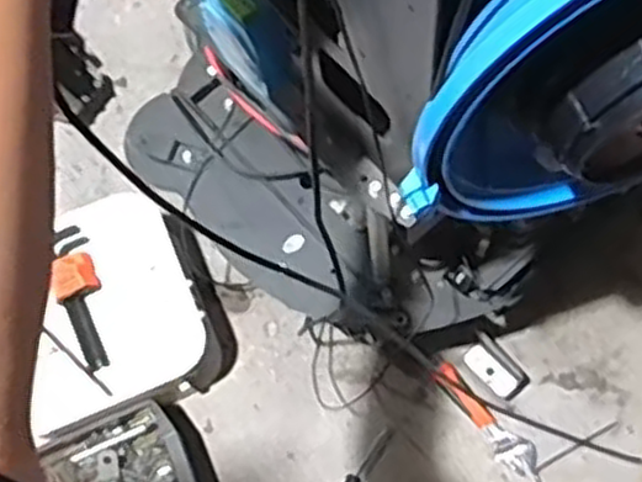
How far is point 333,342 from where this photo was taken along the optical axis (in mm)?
1121

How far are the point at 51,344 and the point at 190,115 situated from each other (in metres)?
0.306

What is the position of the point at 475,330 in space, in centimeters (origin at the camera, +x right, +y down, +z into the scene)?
(19.4, 11.2, 107.9)

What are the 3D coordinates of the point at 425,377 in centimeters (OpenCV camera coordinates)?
(13.4, 17.2, 109.7)

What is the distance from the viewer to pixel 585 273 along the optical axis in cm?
112.7

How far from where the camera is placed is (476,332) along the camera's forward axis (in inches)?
41.76

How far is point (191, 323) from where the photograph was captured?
106.2 cm

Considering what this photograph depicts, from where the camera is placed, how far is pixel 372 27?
0.547 metres

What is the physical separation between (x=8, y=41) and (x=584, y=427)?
896 millimetres

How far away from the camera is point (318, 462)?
1072mm

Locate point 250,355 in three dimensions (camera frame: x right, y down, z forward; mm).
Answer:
(-85, 146, 1128)

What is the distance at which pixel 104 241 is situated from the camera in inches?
42.14

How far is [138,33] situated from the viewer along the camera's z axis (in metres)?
1.275

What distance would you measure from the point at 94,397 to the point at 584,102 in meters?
0.707

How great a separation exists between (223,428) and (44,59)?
0.801 metres

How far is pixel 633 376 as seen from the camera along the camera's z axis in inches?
42.52
